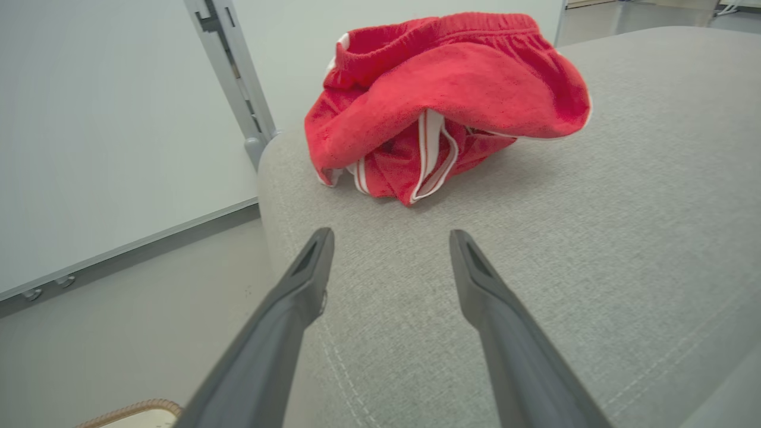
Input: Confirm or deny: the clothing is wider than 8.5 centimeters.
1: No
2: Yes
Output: 2: Yes
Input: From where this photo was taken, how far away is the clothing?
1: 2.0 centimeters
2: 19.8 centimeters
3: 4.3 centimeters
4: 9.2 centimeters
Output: 2: 19.8 centimeters
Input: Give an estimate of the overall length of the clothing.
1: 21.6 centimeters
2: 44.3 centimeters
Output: 1: 21.6 centimeters
